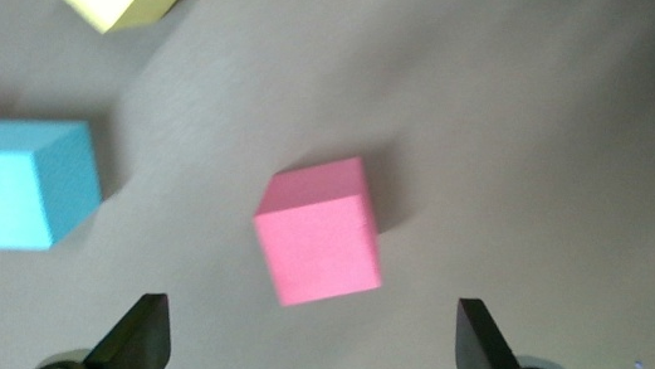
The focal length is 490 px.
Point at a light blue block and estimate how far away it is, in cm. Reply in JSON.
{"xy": [18, 180], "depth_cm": 26.7}
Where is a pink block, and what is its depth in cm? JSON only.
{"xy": [313, 218], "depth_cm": 26.8}
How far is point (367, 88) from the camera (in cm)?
30.5
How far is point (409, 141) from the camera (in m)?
0.315
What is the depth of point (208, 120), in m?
0.315
